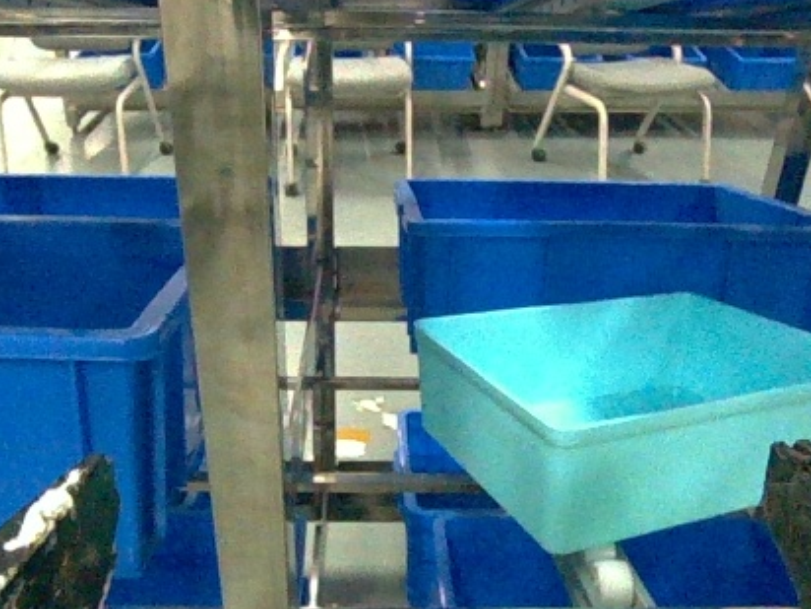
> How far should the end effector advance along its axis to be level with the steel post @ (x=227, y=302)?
226 mm
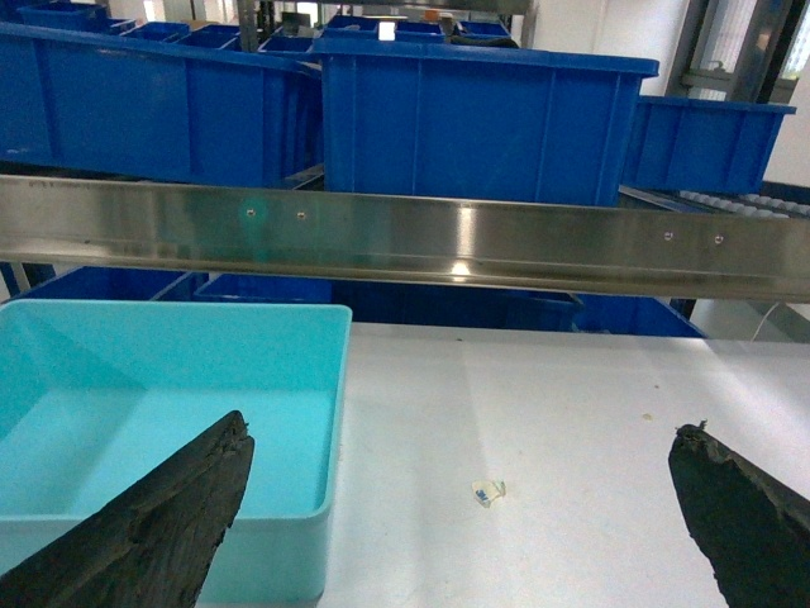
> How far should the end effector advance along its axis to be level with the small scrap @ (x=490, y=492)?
220 mm
